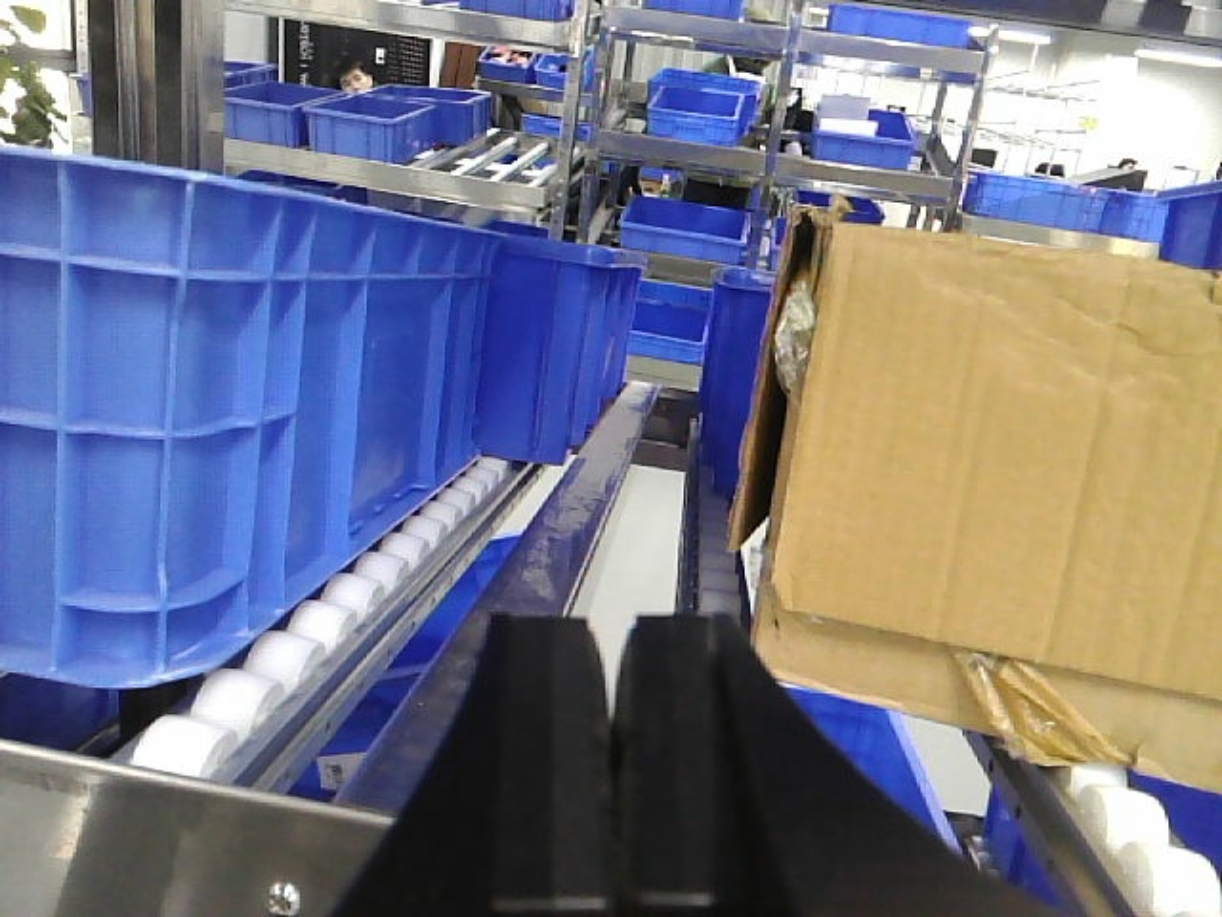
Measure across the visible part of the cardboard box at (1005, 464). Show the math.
Physical size ≈ 18.8 cm
Edges: (964, 727), (1040, 248)
Apparent size = √((1040 − 964)² + (727 − 248)²) = 485 px
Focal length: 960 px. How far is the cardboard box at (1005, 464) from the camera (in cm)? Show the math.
Distance = focal length × physical size ÷ apparent size = 960 × 18.8 ÷ 485 = 37.2 cm
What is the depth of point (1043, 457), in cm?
36.1
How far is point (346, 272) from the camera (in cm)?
39.3
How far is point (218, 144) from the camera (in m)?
0.939
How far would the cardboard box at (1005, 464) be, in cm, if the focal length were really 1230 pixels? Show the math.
Distance = focal length × physical size ÷ apparent size = 1230 × 18.8 ÷ 485 = 47.7 cm
